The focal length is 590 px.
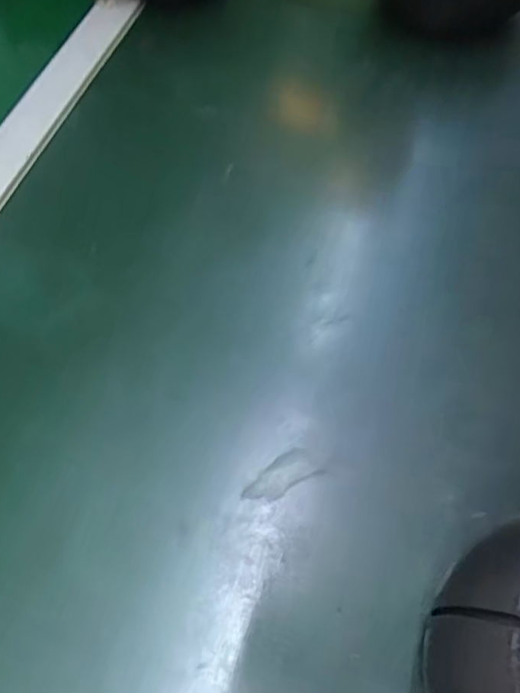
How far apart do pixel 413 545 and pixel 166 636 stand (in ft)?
0.397

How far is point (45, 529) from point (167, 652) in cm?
8.3

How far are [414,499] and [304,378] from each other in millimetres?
83

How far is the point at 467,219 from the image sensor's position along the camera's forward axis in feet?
1.322

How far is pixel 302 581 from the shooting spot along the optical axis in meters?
0.283

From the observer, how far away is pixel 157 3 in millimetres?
556

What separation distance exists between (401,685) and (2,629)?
0.586 ft

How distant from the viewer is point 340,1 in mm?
566

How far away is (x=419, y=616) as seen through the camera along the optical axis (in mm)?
276

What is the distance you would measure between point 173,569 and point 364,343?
161mm

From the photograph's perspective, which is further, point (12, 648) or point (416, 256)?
point (416, 256)

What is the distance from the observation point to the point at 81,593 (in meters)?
0.285

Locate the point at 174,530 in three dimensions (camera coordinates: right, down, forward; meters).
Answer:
(-0.042, 0.089, 0.295)

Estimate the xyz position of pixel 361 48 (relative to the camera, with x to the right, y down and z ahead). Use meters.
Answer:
(0.098, -0.289, 0.564)

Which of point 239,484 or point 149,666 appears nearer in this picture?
point 149,666

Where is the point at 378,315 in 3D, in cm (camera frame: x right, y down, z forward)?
(7.1, -1.9, 36.2)

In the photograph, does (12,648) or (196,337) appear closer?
(12,648)

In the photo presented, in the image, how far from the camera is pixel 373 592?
28.2 cm

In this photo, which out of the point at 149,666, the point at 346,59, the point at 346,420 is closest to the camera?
the point at 149,666

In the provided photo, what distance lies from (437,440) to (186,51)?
18.75 inches

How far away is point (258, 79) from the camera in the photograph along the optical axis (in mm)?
632

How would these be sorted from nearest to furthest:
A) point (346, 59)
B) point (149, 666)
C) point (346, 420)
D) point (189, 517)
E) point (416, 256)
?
point (149, 666), point (189, 517), point (346, 420), point (416, 256), point (346, 59)

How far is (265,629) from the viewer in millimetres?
273
